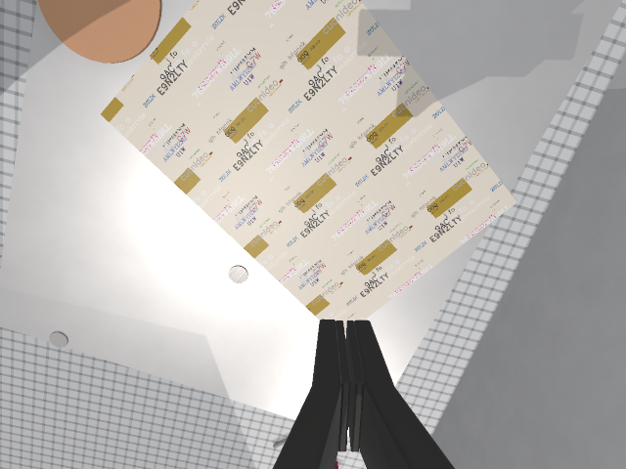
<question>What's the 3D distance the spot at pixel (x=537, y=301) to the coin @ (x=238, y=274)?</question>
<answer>They're about 65.2 centimetres apart.</answer>
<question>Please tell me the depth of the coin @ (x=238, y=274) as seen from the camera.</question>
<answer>Roughly 36.1 centimetres from the viewpoint.</answer>
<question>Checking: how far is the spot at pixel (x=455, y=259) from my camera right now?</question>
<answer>Roughly 35.7 centimetres from the viewpoint.</answer>
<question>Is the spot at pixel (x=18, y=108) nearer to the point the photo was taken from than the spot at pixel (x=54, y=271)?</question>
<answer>Yes</answer>
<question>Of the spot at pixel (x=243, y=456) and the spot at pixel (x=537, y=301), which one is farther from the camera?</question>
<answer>The farther one is the spot at pixel (x=537, y=301).</answer>
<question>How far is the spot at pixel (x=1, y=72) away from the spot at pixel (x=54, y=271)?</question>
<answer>Somewhere around 17.4 centimetres.</answer>
